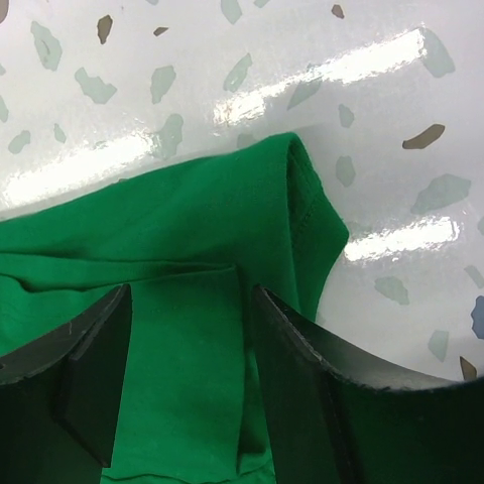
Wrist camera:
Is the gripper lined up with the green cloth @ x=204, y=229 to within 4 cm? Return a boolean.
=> True
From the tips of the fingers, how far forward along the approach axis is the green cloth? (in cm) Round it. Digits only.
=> 2
